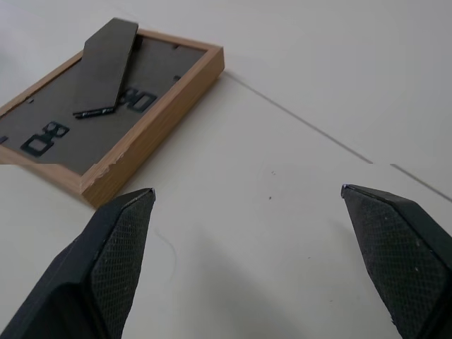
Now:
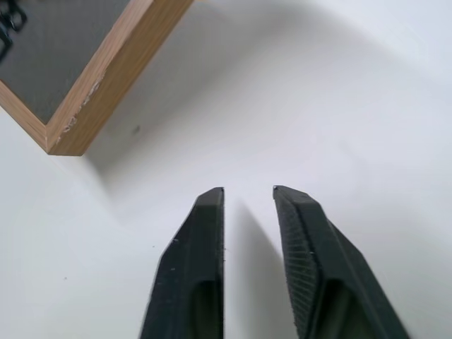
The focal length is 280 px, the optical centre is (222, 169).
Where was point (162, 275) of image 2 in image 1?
on the gripper
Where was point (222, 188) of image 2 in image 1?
moved
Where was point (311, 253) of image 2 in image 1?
on the gripper
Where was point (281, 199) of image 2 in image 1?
on the gripper
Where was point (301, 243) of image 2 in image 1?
on the gripper
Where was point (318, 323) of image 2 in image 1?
on the gripper
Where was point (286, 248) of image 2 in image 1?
on the gripper
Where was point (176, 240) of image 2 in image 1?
on the gripper
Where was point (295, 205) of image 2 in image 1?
on the gripper
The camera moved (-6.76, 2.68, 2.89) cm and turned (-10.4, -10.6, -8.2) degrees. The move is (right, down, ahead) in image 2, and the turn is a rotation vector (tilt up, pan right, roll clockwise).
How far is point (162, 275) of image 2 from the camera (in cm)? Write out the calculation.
Match in image 1: it moves with the camera, so can't triangulate
Estimated depth ≈ 6.3 cm
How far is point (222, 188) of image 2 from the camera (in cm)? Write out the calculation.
Match in image 1: it moved, so can't triangulate
Estimated depth ≈ 9.2 cm
